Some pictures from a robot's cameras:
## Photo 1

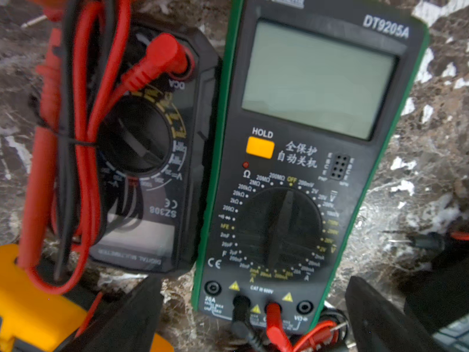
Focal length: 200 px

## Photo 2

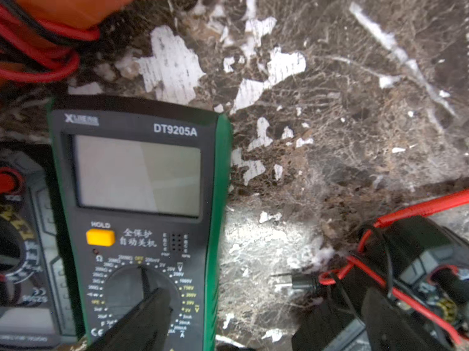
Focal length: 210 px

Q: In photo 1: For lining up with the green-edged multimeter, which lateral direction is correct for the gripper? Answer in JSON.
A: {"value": "right"}
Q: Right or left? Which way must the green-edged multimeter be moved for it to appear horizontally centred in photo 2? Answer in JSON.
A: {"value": "right"}
